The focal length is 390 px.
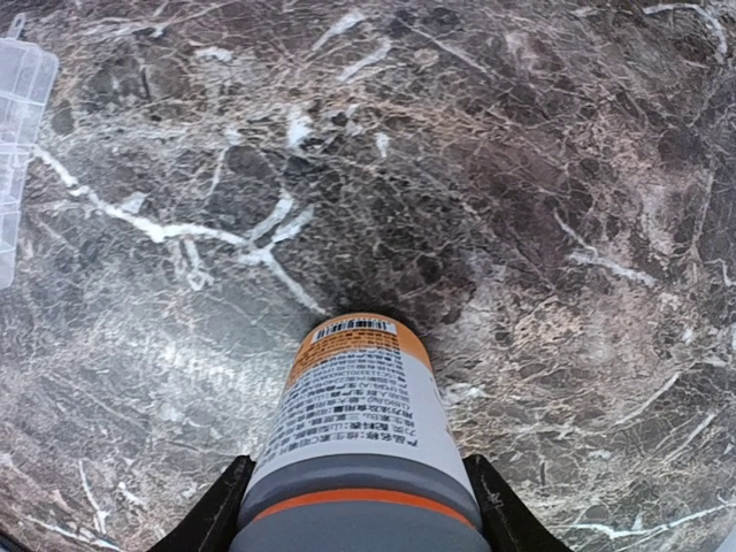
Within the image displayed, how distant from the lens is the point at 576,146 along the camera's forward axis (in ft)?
0.42

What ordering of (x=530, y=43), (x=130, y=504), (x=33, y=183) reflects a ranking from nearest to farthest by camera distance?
(x=530, y=43), (x=33, y=183), (x=130, y=504)

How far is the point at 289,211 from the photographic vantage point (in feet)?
0.46

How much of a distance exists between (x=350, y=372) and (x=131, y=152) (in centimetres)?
12.4

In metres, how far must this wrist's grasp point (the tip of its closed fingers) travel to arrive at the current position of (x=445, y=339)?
0.07

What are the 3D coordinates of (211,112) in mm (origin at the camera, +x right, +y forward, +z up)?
(-55, 134, 62)

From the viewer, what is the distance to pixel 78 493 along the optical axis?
0.18 meters

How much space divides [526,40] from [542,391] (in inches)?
5.58

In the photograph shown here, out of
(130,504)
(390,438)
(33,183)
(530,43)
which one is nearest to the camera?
(390,438)

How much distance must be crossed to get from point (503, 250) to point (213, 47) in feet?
0.44

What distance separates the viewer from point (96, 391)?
0.539 ft

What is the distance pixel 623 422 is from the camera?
15.3 centimetres

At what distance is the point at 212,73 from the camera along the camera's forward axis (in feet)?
0.43

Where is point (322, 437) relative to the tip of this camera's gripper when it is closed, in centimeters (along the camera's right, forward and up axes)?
(-0.7, -2.2, 2.1)

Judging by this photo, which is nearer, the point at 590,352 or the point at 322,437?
the point at 322,437

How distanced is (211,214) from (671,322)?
205mm

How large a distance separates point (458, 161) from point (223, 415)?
0.14 meters

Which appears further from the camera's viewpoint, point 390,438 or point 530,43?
point 530,43

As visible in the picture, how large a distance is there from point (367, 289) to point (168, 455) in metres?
0.13

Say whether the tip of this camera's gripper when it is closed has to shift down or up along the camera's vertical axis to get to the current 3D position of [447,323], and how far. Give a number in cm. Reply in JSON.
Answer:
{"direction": "up", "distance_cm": 3.4}

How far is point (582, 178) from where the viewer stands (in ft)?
0.43

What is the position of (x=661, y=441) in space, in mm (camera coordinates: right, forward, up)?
(163, 154, -88)

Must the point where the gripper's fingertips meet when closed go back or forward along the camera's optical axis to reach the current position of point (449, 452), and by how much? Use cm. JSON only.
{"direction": "back", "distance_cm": 2.0}

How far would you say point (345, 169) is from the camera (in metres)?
0.14

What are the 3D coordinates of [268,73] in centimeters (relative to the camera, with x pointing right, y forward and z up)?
(-3.3, 13.0, 7.5)

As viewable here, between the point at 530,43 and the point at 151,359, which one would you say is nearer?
the point at 530,43

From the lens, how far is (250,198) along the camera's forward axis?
0.459 feet
